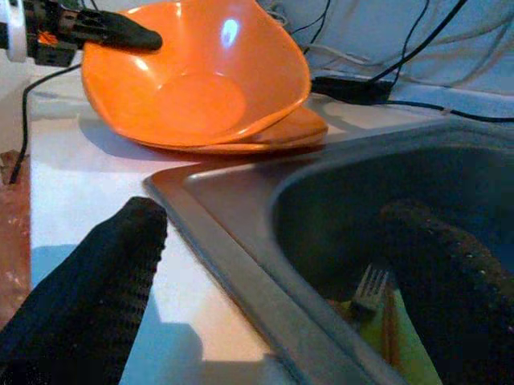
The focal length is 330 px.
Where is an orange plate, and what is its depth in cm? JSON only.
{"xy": [227, 74], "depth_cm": 34.4}
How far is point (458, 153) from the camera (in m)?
0.348
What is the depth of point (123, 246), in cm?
7.3
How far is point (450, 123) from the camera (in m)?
0.408
